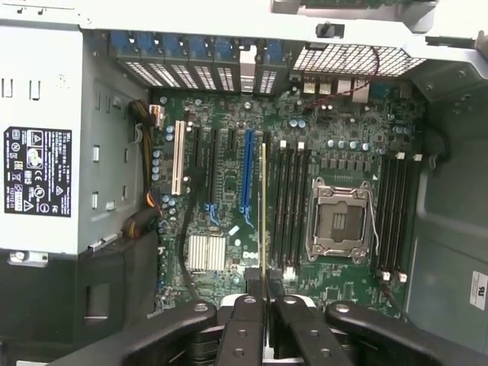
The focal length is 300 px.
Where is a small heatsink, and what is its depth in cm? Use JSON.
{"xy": [206, 252], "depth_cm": 36.5}
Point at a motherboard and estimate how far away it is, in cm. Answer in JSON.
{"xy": [229, 191], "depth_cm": 36.5}
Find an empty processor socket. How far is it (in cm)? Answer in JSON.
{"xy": [340, 219], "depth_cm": 36.3}
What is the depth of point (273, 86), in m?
0.313
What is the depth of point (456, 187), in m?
0.304
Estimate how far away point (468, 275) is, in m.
0.275
